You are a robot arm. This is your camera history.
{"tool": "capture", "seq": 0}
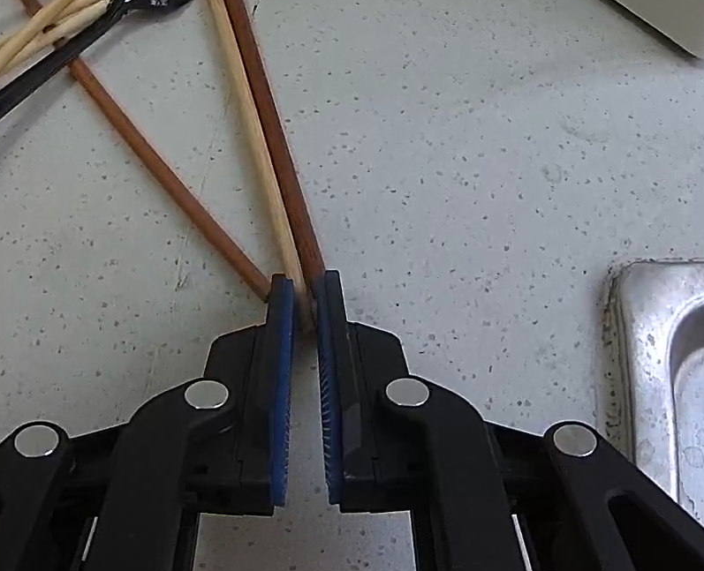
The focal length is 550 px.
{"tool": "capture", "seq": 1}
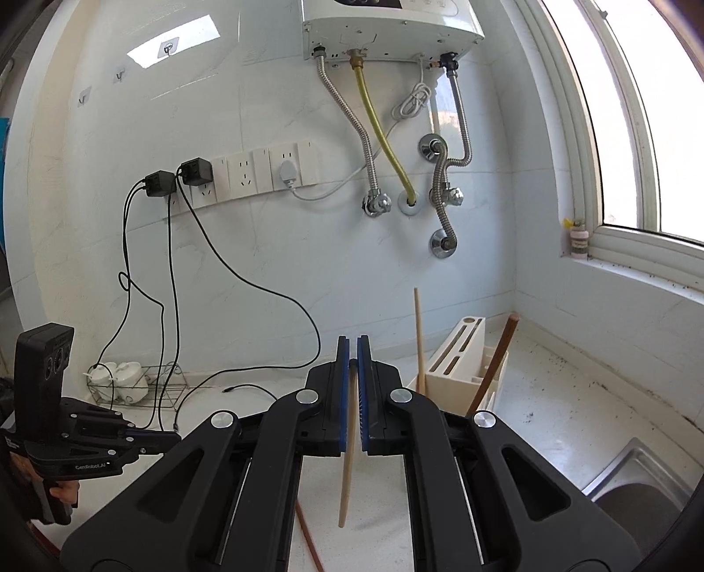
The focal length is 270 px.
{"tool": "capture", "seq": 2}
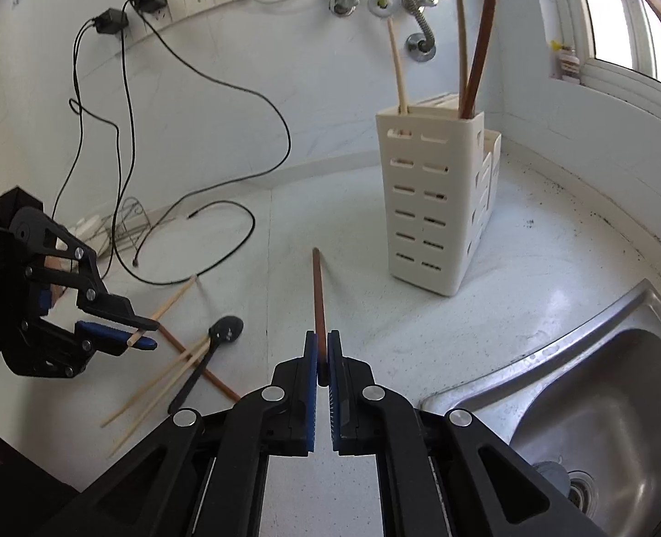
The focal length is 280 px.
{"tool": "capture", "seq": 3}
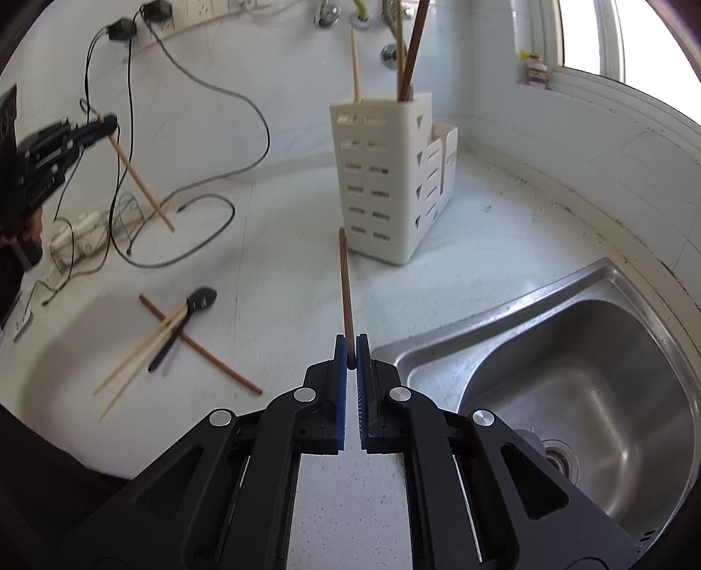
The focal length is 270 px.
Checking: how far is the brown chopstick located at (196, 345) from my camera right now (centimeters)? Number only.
22.7
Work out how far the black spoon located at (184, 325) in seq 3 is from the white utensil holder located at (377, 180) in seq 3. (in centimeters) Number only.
24.3
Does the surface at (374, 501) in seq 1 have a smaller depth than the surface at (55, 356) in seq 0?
no
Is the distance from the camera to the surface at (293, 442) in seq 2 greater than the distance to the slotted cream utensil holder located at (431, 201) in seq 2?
no
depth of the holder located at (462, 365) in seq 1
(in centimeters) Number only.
28.2
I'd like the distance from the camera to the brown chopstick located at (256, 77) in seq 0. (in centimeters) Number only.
16.7
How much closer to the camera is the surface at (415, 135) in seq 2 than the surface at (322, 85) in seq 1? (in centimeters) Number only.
26.0
